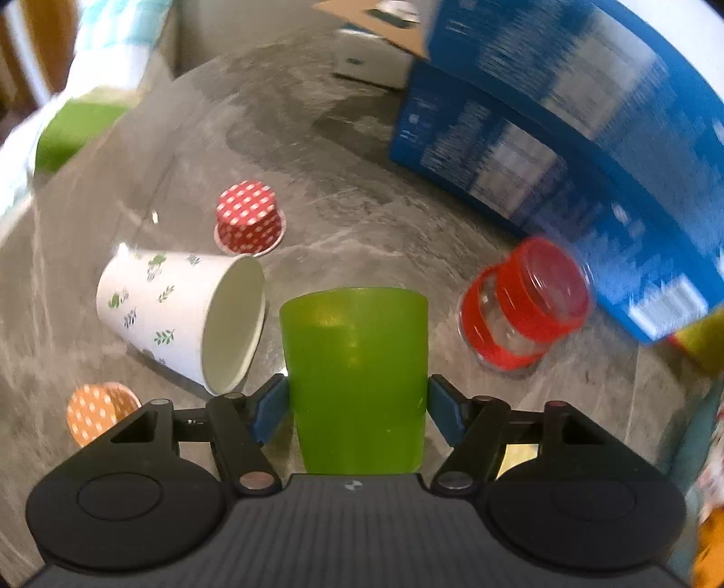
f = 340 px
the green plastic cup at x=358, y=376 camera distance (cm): 11.3
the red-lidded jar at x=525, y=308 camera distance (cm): 15.4
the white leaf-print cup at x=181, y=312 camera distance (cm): 12.4
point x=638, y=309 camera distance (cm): 21.6
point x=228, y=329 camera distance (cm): 14.6
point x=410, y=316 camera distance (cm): 12.2
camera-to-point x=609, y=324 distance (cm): 23.8
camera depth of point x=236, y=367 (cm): 16.4
